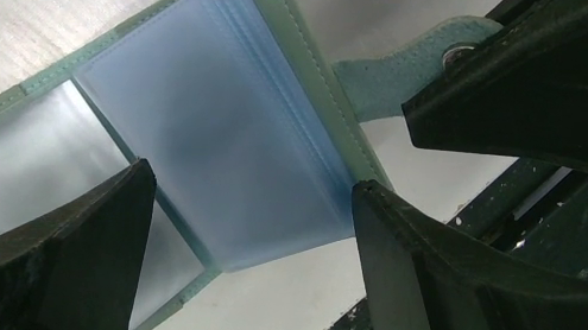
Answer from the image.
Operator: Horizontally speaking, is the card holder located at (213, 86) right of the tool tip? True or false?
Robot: false
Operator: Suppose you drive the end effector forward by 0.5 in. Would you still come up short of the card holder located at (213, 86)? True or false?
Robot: true
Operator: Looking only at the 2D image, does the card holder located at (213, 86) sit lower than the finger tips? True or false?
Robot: false
